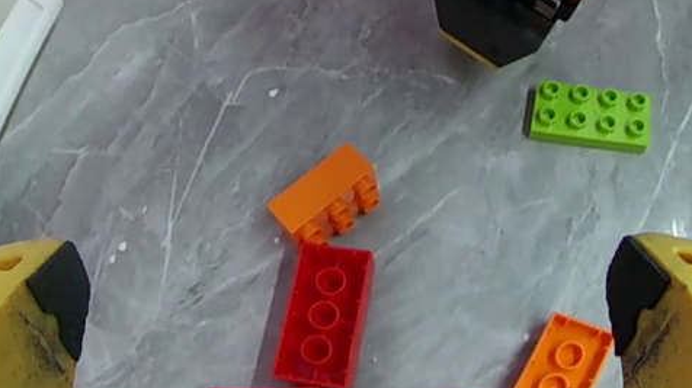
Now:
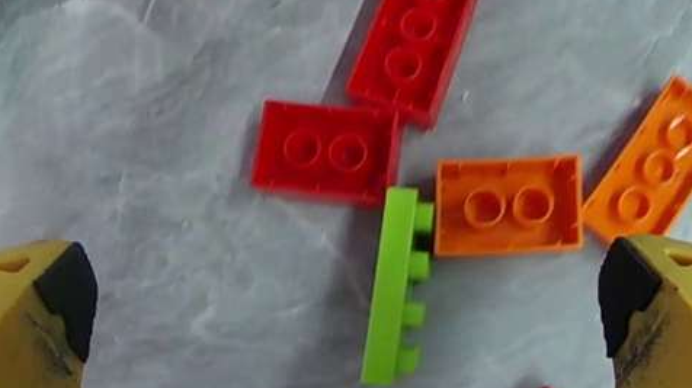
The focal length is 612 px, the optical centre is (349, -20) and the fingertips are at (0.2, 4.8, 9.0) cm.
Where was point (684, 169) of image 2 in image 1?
[575, 382]
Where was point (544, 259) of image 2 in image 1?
out of view
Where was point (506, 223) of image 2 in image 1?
out of view
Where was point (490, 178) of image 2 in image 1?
out of view
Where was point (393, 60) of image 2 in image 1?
[307, 346]
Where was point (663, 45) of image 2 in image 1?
[544, 284]
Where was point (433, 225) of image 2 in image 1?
out of view
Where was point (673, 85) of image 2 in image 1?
[556, 318]
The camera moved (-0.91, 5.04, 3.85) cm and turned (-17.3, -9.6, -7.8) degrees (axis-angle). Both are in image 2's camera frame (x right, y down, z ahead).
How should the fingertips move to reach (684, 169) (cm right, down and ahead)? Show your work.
Same point in image 1: (575, 382)
Lens distortion: too large to triangulate
Depth by eye ≈ 18.5 cm
Right of the camera ≈ 12.0 cm
Down from the camera ≈ 6.8 cm
Offset = (right, down, depth) - fingertips = (12.0, 6.8, 18.5) - (0.2, 4.8, 9.0) = (11.8, 2.0, 9.5) cm
Would the fingertips close on that exact spot? no
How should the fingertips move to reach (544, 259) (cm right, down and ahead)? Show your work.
Same point in image 1: out of view, so can't triangulate
Depth by eye ≈ 18.9 cm
Right of the camera ≈ 6.8 cm
Down from the camera ≈ 9.8 cm
Offset = (right, down, depth) - fingertips = (6.8, 9.8, 18.9) - (0.2, 4.8, 9.0) = (6.6, 5.0, 9.9) cm
Would the fingertips close on that exact spot? no
